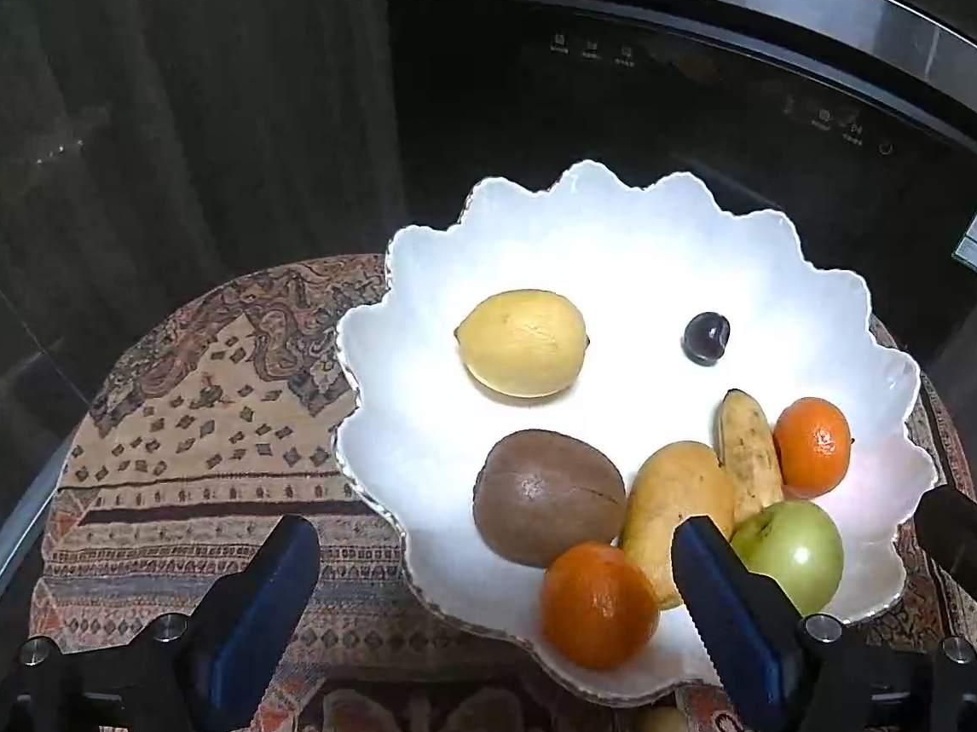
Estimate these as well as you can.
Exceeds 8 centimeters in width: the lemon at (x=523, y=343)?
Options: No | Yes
No
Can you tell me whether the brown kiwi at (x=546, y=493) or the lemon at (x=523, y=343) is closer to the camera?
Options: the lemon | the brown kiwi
the brown kiwi
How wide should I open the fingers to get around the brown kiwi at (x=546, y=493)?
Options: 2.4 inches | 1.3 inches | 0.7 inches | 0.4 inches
2.4 inches
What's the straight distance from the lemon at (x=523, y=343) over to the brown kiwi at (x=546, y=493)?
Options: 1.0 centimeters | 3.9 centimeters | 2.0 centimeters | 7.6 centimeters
7.6 centimeters
